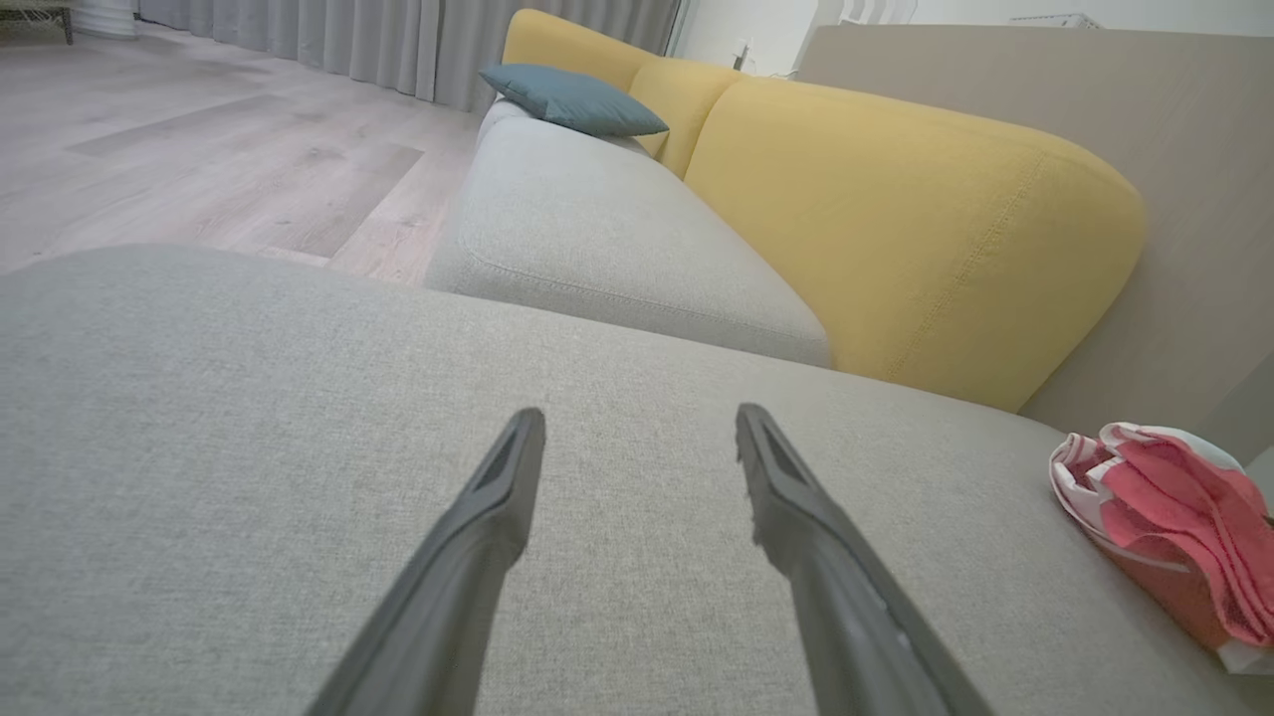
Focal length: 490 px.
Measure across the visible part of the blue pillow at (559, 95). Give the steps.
Physical span ≈ 65.9 cm
Opposite edges: (482, 71), (667, 130)
Apparent span = √((667 - 482)² + (130 - 71)²) = 194 px
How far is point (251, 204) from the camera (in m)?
1.19
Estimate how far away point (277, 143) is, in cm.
159.5
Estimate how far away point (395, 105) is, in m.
2.72
